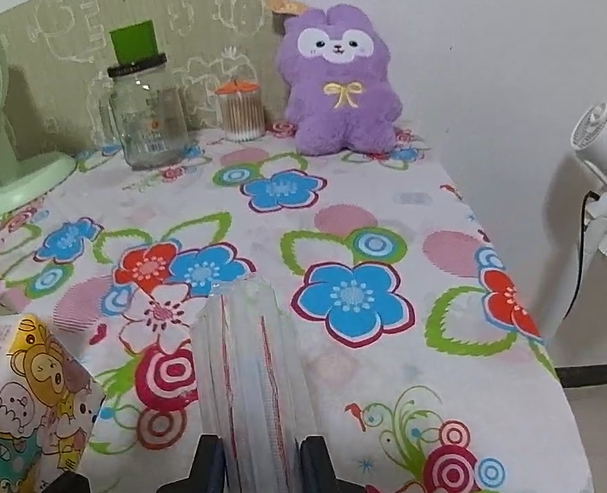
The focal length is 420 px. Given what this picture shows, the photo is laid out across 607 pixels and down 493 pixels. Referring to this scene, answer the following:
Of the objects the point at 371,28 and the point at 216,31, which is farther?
the point at 216,31

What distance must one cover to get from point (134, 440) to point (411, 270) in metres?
0.220

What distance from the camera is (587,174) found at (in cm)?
65.2

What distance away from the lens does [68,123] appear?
1.964 feet

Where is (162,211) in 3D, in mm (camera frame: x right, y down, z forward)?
(-139, -39, 407)

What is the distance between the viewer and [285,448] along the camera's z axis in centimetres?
11.2

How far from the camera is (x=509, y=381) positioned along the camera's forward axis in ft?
0.717

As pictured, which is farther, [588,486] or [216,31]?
[216,31]

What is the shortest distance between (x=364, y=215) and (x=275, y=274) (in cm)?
11.0

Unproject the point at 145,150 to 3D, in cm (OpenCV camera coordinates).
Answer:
(-18.8, -12.4, 48.6)

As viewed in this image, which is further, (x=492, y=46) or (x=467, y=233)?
(x=492, y=46)

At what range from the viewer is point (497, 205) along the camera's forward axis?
0.700 m

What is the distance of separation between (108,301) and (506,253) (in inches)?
27.94

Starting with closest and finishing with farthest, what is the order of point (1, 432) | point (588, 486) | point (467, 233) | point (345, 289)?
point (1, 432)
point (588, 486)
point (345, 289)
point (467, 233)

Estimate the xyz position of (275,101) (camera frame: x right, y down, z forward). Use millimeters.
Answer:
(-37, -218, 606)

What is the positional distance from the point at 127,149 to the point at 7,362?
442 mm

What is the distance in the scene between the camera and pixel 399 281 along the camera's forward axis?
0.295 metres

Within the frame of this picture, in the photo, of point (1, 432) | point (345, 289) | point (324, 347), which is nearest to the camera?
point (1, 432)

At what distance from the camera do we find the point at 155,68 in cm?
44.7

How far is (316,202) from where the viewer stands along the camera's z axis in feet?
1.296

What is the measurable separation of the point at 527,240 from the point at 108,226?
711 mm

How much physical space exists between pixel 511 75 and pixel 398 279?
486 millimetres

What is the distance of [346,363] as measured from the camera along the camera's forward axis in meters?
0.235
